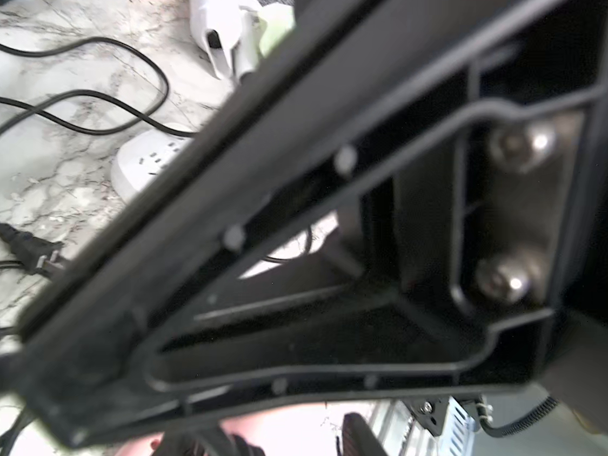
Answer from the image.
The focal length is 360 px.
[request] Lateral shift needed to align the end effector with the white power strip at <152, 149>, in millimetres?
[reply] 98 millimetres left.
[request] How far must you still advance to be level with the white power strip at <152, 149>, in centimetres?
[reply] 25.4 centimetres.
